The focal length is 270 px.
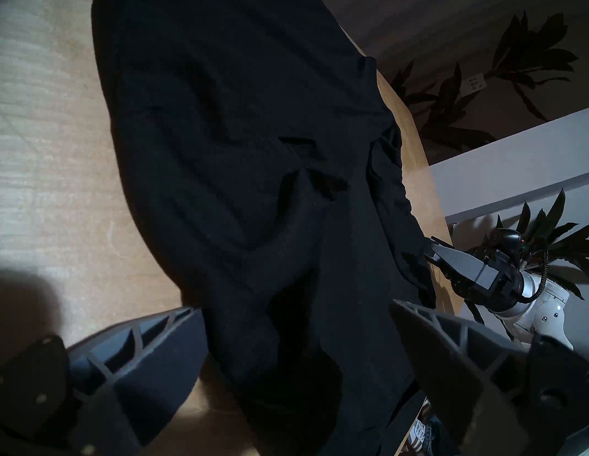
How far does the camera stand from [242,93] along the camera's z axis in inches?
6.60

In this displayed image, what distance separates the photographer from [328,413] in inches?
4.76

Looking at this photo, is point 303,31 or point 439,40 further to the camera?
point 439,40

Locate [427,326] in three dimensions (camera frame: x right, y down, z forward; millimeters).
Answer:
(44, 32, 83)

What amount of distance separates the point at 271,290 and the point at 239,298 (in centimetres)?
2.2

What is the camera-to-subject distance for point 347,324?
177 mm

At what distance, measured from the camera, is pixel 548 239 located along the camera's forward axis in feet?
3.375

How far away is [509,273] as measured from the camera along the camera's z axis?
309 millimetres

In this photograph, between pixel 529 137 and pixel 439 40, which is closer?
pixel 529 137

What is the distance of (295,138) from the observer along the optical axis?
0.202 m

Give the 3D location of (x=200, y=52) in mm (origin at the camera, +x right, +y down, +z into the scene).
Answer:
(-55, -102, 147)

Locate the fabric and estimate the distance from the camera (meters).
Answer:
(291, 264), 0.155 meters

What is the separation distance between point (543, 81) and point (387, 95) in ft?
3.559

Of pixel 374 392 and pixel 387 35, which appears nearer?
pixel 374 392

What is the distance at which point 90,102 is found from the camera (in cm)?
9.8

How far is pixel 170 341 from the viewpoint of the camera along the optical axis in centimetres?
7.7

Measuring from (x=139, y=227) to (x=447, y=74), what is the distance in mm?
1569

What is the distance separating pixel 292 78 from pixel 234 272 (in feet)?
0.602
